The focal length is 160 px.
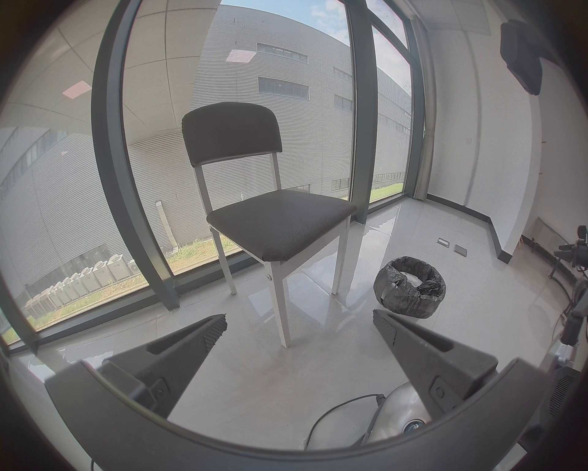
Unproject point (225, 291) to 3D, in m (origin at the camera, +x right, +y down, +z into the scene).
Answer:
(-0.341, 0.279, 0.740)

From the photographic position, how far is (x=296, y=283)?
791 mm

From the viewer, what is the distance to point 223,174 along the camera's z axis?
0.69m

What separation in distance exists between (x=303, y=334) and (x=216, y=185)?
0.75m

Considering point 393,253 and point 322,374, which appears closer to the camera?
point 322,374

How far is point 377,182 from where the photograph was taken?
1.50 metres

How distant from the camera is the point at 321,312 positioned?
0.64 m

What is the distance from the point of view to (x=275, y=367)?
0.45 m

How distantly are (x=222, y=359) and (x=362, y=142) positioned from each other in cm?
153.0

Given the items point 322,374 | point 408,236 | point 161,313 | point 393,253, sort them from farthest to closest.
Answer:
point 408,236, point 393,253, point 161,313, point 322,374

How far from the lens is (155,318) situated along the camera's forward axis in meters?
0.56

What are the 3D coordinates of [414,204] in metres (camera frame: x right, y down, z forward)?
(1.627, -0.433, 1.785)

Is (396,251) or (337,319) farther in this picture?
(396,251)

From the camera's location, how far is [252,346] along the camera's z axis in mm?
507

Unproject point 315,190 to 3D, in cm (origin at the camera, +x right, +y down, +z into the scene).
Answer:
(15.8, -32.5, 109.3)

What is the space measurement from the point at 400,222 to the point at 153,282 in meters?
1.83

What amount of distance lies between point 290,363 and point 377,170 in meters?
1.70

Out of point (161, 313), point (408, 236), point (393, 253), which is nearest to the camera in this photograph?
point (161, 313)

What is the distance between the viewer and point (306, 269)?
2.883 feet

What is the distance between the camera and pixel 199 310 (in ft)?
2.09

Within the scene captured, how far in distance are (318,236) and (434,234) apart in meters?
1.43

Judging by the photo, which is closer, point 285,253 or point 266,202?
point 285,253

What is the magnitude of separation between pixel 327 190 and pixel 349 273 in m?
0.64
